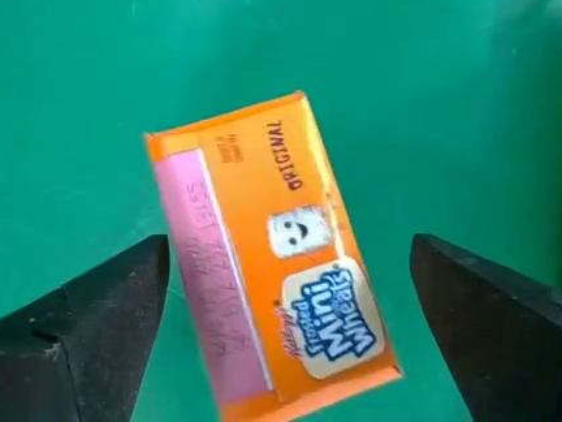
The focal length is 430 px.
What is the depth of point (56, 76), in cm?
22.4
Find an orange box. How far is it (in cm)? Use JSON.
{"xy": [279, 291], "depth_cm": 9.6}
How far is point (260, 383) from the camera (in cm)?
9.3
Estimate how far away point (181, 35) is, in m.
0.24
